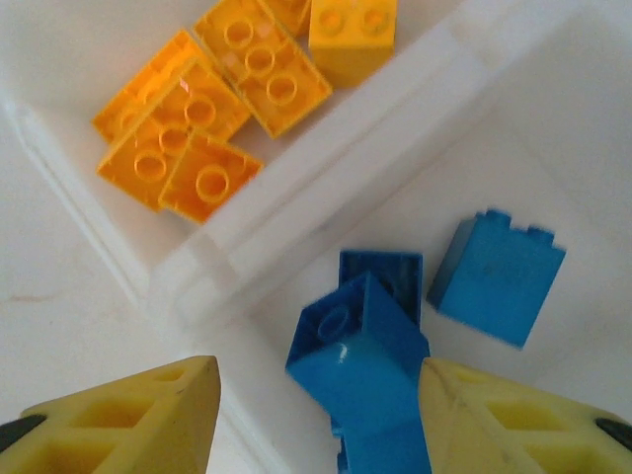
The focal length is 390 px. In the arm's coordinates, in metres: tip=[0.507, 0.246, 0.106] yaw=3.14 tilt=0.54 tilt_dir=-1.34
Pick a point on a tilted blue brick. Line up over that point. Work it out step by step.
Tilted blue brick: at (361, 360)
Spot straight below the gripper: (331, 350)
Error right in the picture ≈ 0.009 m
Error up in the picture ≈ -0.003 m
Picture right, in the arm's axes = (cos(yaw), sin(yaw)) = (cos(3.14), sin(3.14)) = (-1.000, 0.002)
Picture up, in the arm's axes = (-sin(yaw), cos(yaw)) = (-0.002, -1.000)
Move = error right × picture right + error up × picture up = 0.009 × (-1.000, 0.002) + (-0.003) × (-0.002, -1.000) = (-0.009, 0.003) m
New position = tip + move = (0.507, 0.246) + (-0.009, 0.003) = (0.498, 0.249) m
Length of the move = √((-0.009)² + 0.003²) = 0.009 m
Lined up before moving (within 0.02 m)? 0.009 < 0.02, so yes
